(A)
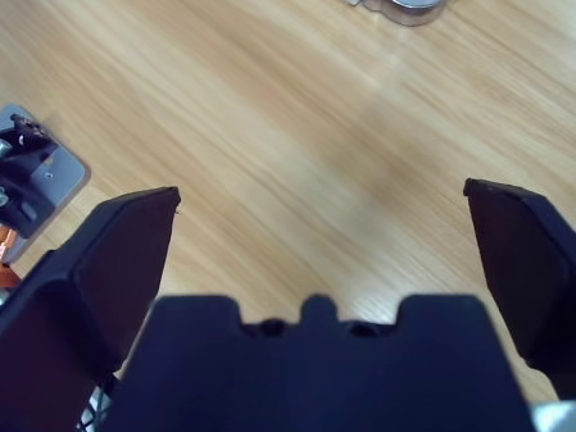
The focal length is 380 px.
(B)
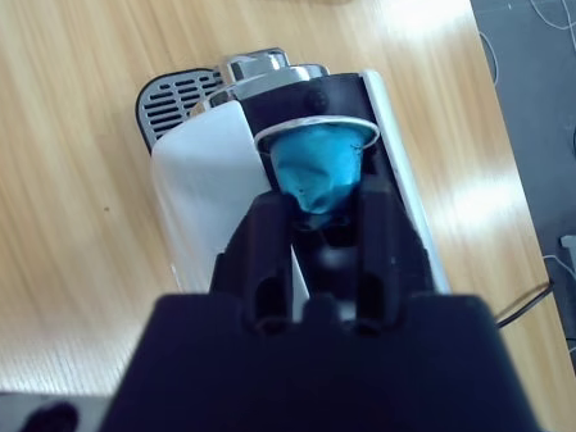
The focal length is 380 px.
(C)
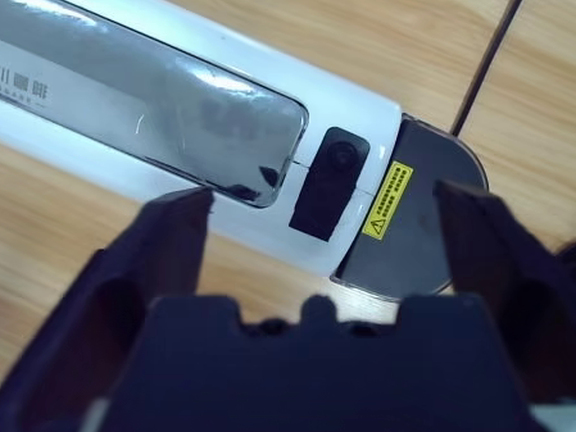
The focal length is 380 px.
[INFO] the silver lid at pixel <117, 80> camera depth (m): 0.164
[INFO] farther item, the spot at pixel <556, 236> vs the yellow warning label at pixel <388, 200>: spot at pixel <556, 236>
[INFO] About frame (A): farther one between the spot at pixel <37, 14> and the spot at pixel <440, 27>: spot at pixel <37, 14>
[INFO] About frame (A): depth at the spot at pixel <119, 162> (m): 0.357
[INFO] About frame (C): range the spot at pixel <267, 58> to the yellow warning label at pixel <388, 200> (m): 0.100
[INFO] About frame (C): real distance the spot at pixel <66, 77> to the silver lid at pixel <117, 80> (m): 0.021
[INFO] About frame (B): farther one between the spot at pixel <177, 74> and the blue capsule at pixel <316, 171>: spot at pixel <177, 74>
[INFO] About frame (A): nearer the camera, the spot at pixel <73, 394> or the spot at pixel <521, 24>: spot at pixel <73, 394>
